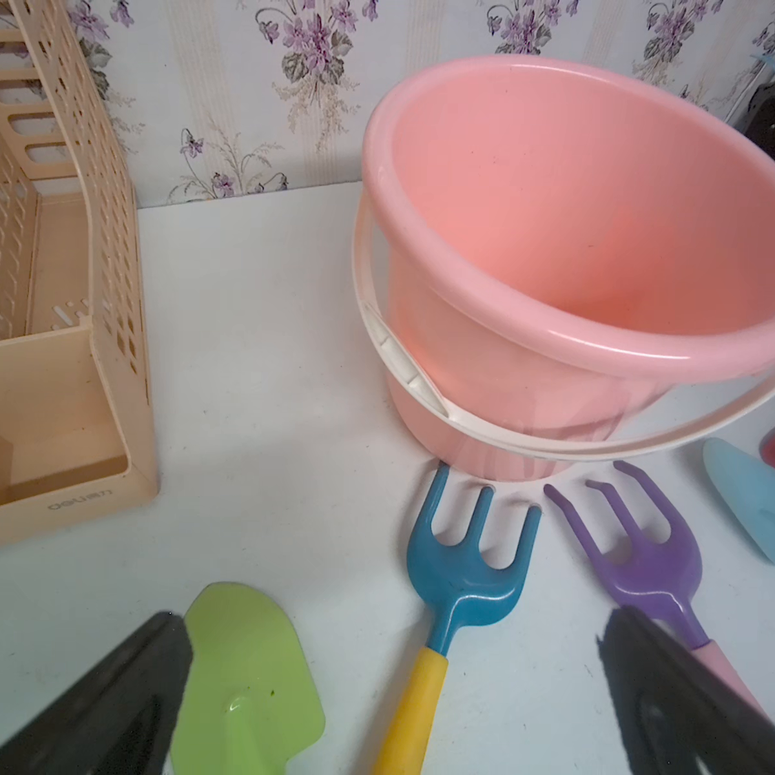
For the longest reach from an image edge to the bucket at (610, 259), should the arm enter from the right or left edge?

left

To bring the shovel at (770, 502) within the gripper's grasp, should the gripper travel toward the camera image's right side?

yes

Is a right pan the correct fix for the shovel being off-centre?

yes

